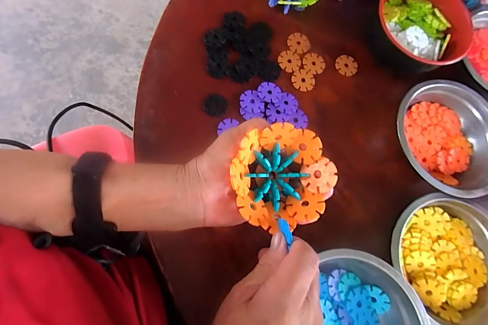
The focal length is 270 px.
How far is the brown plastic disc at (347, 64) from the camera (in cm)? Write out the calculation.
Edges: (334, 65), (357, 65)
True size ≈ 3.3 cm
Apparent size = 357 - 334 = 23 px
Distance from the camera = focal length × true size / apparent size = 270 × 3.3 / 23 = 38.7 cm
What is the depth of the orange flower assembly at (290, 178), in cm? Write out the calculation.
Edges: (272, 124), (272, 233)
True size ≈ 9.4 cm
Apparent size = 233 - 124 = 109 px
Distance from the camera = focal length × true size / apparent size = 270 × 9.4 / 109 = 23.3 cm
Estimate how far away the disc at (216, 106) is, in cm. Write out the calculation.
Edges: (202, 105), (228, 105)
True size ≈ 3.3 cm
Apparent size = 228 - 202 = 26 px
Distance from the camera = focal length × true size / apparent size = 270 × 3.3 / 26 = 34.3 cm
